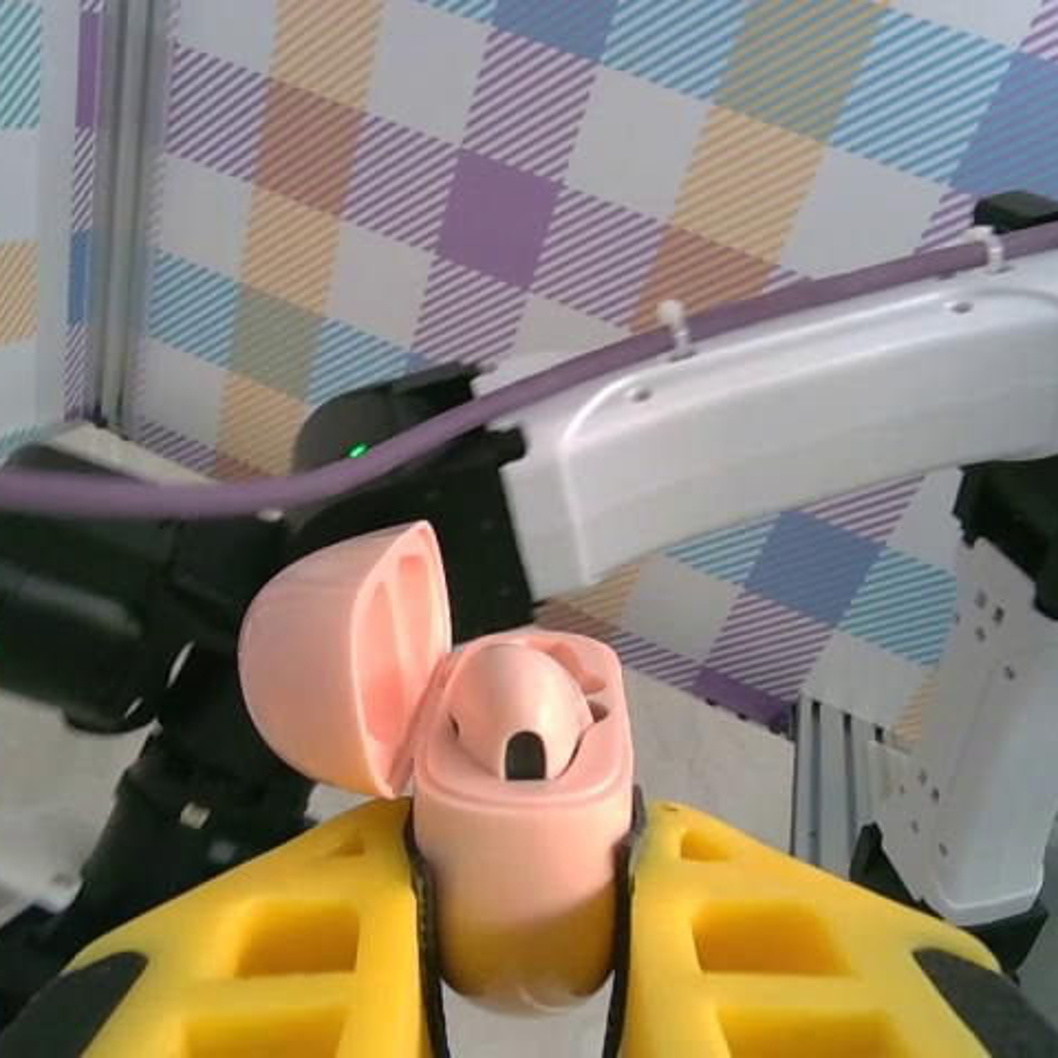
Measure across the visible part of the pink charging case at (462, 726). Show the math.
Actual size ≈ 4.6 cm
Edges: (328, 548), (612, 925)
Apparent size = √((612 - 328)² + (925 - 548)²) = 472 px
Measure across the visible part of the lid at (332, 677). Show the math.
Actual size ≈ 2.6 cm
Edges: (302, 773), (380, 532)
Apparent size = √((380 - 302)² + (773 - 532)²) = 253 px
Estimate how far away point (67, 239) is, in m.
0.758
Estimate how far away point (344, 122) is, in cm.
70.9
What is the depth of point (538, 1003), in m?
0.077
